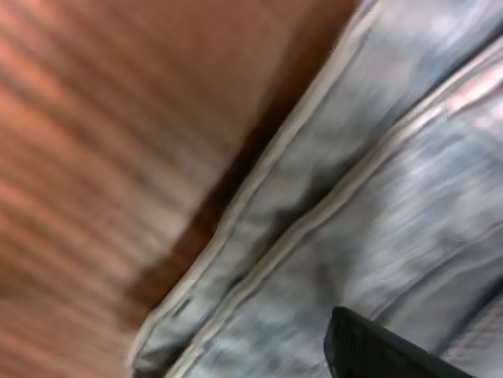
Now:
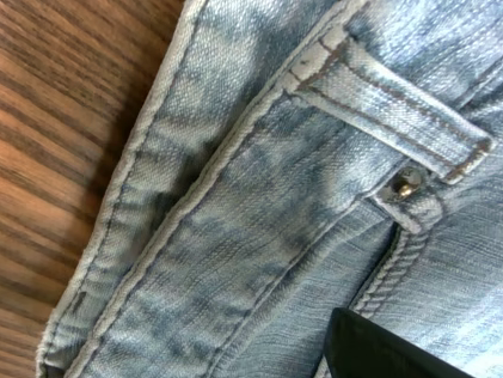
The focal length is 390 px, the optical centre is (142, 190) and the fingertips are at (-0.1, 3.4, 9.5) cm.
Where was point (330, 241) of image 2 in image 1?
[452, 267]
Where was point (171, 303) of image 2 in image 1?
[277, 315]
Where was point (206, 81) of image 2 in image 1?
[358, 99]
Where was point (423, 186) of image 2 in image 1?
out of view
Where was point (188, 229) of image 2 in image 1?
[311, 243]
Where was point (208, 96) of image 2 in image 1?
[357, 113]
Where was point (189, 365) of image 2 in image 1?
out of view
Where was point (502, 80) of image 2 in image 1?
out of view
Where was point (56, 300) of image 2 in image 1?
[157, 302]
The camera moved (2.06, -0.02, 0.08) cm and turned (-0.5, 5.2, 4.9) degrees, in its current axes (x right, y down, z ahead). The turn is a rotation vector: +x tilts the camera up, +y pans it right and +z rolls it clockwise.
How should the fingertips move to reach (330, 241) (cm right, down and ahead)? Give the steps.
Match in image 1: (452, 267)
Lens distortion: small
With the camera's turn undone = (452, 267) rotated by (0.5, -5.2, -4.9) degrees = (402, 235)
Disparity in x = 402 - 330 = 72 px
Pixels from centre = 402 - 142 = 260 px
Depth = (focal length × move right - pixels from centre × move ahead) / disparity = (390 × 2.06 - 260 × 0.08) / 72 = (803.4 - 20.8) / 72 = 782.6 / 72 = 10.9 cm
Right of the camera = (x - centre x) × depth / focal length = (330 - 142) × 10.9 / 390 = 5.3 cm
Down from the camera = (y - centre y) × depth / focal length = (241 - 190) × 10.9 / 390 = 1.4 cm
Offset = (right, down, depth) - fingertips = (5.3, 1.4, 10.9) - (-0.1, 3.4, 9.5) = (5.4, -2.0, 1.4) cm
Would closing now pinch that exact spot? no
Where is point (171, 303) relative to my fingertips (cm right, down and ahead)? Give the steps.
Match in image 1: (277, 315)
Lens distortion: small
With the camera's turn undone = (277, 315) rotated by (0.5, -5.2, -4.9) degrees = (248, 298)
Disparity in x = 248 - 171 = 77 px
Pixels from centre = 248 - 142 = 106 px
Depth = (focal length × move right - pixels from centre × move ahead) / disparity = (390 × 2.06 - 106 × 0.08) / 77 = (803.4 - 8.48) / 77 = 794.92 / 77 = 10.3 cm
Right of the camera = (x - centre x) × depth / focal length = (171 - 142) × 10.3 / 390 = 0.8 cm
Down from the camera = (y - centre y) × depth / focal length = (303 - 190) × 10.3 / 390 = 3.0 cm
Offset = (right, down, depth) - fingertips = (0.8, 3.0, 10.3) - (-0.1, 3.4, 9.5) = (0.9, -0.4, 0.8) cm
Would closing now pinch that exact spot? maybe
